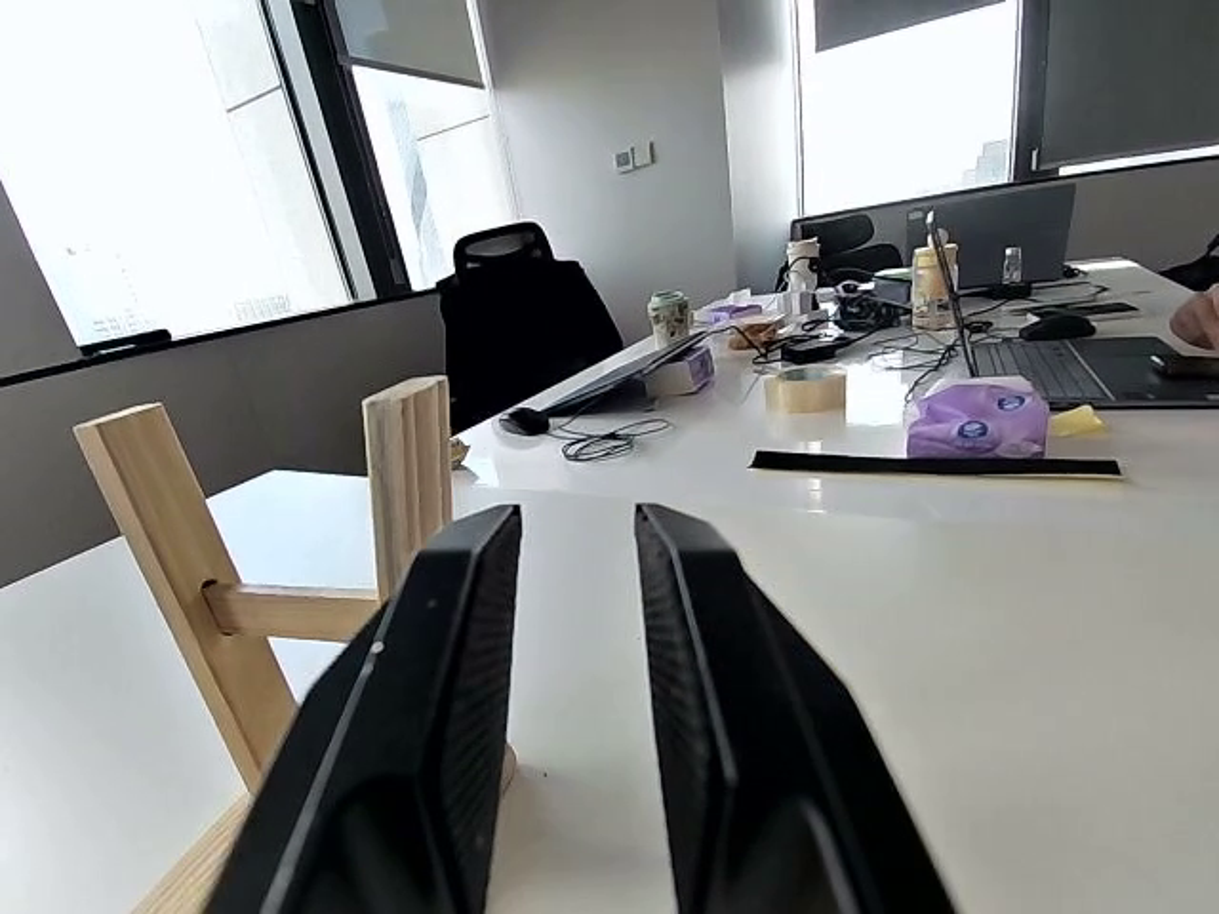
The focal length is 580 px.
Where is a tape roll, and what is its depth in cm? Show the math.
Pixel: (804, 391)
Edges: (764, 390), (844, 390)
Size in pixels = 844 − 764 = 80 px
True size ≈ 10.0 cm
Distance = focal length × true size ÷ size in pixels = 580 × 10.0 ÷ 80 = 72.5 cm
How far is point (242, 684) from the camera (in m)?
0.273
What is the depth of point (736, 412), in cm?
79.2
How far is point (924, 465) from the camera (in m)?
0.534
